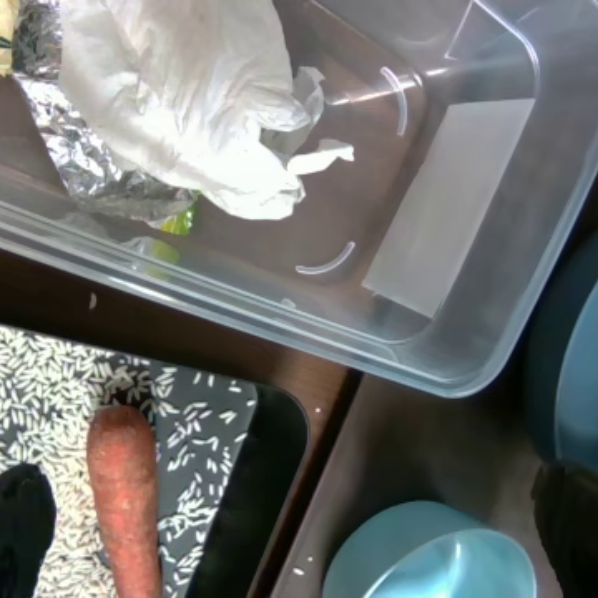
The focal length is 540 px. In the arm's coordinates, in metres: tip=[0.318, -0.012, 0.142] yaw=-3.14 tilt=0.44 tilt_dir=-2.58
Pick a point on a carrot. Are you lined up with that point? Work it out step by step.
Carrot: pixel (122, 446)
Going straight down, the gripper lands at: (157, 302)
Error right in the picture ≈ -0.020 m
Error up in the picture ≈ -0.050 m
Picture right, in the arm's axes = (cos(yaw), sin(yaw)) = (cos(-3.14), sin(-3.14)) = (-1.000, -0.002)
Picture up, in the arm's axes = (-sin(yaw), cos(yaw)) = (0.002, -1.000)
Move = error right · picture right + error up · picture up = -0.020 · (-1.000, -0.002) + (-0.050) · (0.002, -1.000) = (0.020, 0.050) m
Goal = tip + move = (0.318, -0.012) + (0.020, 0.050) = (0.338, 0.038) m
Length of the move = √(0.020² + 0.050²) = 0.054 m
Lined up (within 0.02 m)? 0.054 ≥ 0.02, so no
